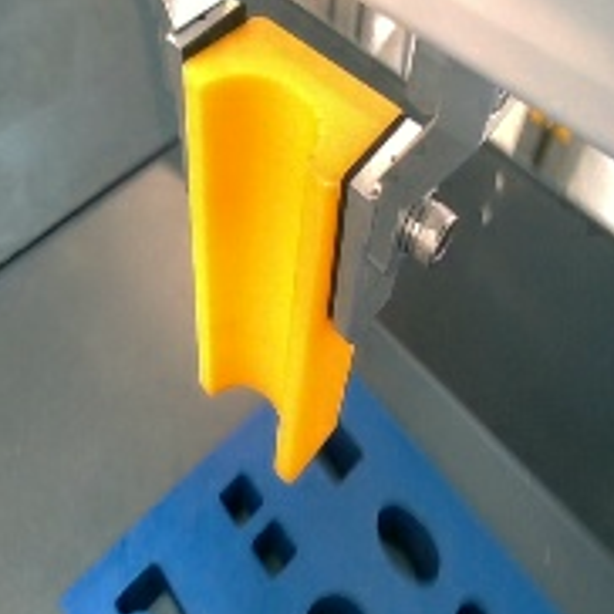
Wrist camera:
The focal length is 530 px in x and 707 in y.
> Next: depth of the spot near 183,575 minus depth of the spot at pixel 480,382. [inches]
-4.7
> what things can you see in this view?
a yellow-orange gripper finger, metal brackets, a bolt, a board with holes, a grey surface
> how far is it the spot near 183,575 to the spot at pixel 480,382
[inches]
10.2
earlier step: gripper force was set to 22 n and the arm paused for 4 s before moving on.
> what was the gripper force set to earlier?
22 n
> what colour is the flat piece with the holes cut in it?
the flat piece with the holes is blue.
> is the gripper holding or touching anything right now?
no, it doesn't look like the gripper is holding or touching anything.
